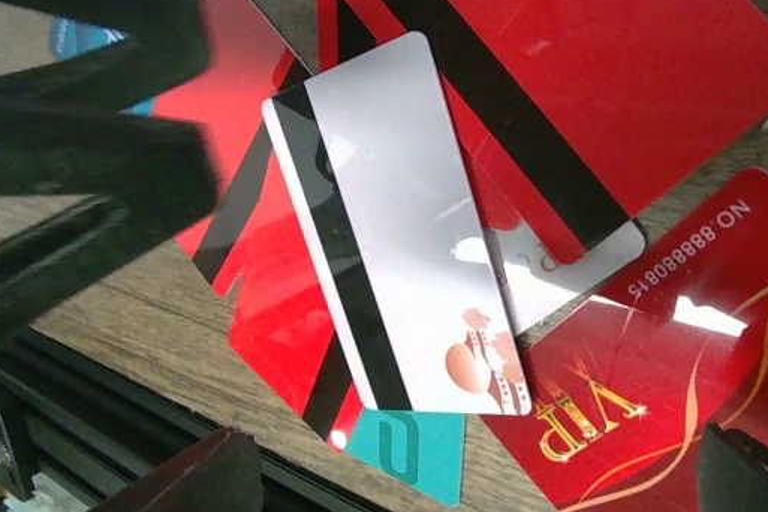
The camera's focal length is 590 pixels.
### Does moving the thin white credit card at x=384, y=201 leftward, as the camera sees it, eat into the gap between it and the red VIP card at x=746, y=324?
No

### Trimming the image from the bottom edge upward, which of the thin white credit card at x=384, y=201 or the red VIP card at x=746, y=324 stays visible longer?
The thin white credit card

### Starting your eye at the thin white credit card at x=384, y=201 in the image and moving it to the red VIP card at x=746, y=324, does your gaze move right or left?
Right

### Turn the image upside down: which of the red VIP card at x=746, y=324 or the thin white credit card at x=384, y=201 would now appear higher?
The red VIP card

